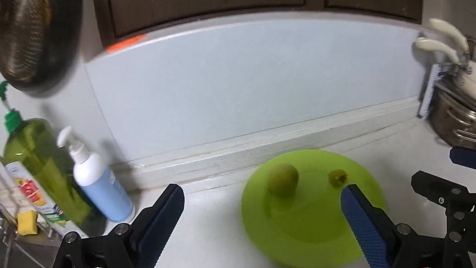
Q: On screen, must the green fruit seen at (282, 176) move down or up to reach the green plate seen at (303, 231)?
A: Down.
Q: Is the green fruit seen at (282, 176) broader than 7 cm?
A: Nope.
